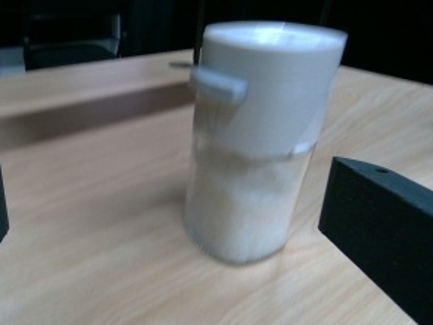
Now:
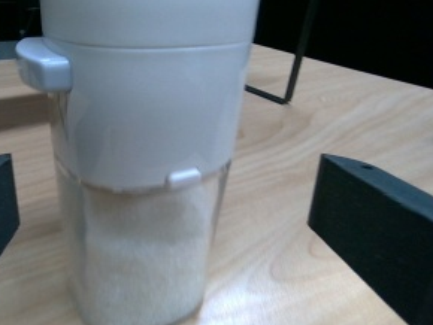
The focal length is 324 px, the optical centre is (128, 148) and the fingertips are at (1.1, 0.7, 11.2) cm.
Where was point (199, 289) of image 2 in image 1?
[285, 231]
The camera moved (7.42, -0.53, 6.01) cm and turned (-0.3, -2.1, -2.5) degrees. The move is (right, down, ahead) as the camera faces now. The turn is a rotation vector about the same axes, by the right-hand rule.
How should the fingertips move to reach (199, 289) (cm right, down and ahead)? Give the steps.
Same point in image 1: (285, 231)
Lens distortion: small
Without the rotation = (285, 231) rotated by (0.3, 2.1, 2.5) degrees = (296, 238)
Disparity in x = 296 - 199 = 97 px
Pixels from centre = 296 - 128 = 168 px
Depth = (focal length * move right - pixels from centre * move ahead) / disparity = (324 * 7.42 - 168 * 6.01) / 97 = (2404.08 - 1009.68) / 97 = 1394.4 / 97 = 14.4 cm
Right of the camera = (x - centre x) * depth / focal length = (199 - 128) * 14.4 / 324 = 3.2 cm
Down from the camera = (y - centre y) * depth / focal length = (289 - 148) * 14.4 / 324 = 6.3 cm
From the fingertips = (right, down, depth) - fingertips = (3.2, 6.3, 14.4) - (1.1, 0.7, 11.2) = (2.1, 5.6, 3.2) cm
If I closed now, would that point be between the fingertips? no
